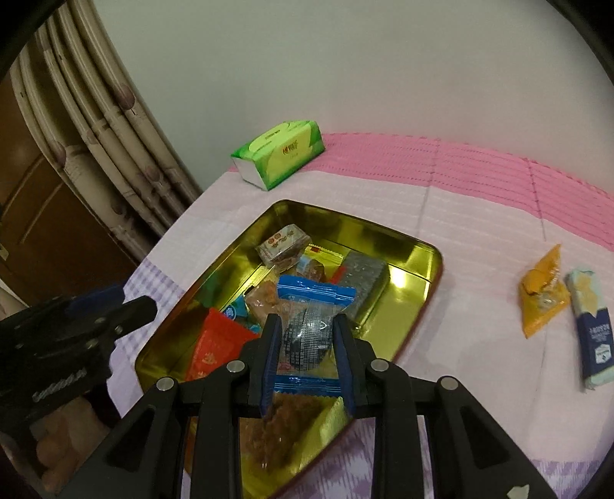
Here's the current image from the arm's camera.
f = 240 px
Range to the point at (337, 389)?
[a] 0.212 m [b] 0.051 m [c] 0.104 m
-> c
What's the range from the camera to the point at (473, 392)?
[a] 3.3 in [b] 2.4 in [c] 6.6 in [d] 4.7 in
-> d
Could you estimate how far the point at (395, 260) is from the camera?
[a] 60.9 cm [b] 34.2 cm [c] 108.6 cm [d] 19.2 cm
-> d
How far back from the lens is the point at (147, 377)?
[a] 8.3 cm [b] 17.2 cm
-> b
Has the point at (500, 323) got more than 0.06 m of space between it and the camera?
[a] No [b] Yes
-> b
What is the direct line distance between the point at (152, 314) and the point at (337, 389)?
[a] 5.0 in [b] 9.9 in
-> a
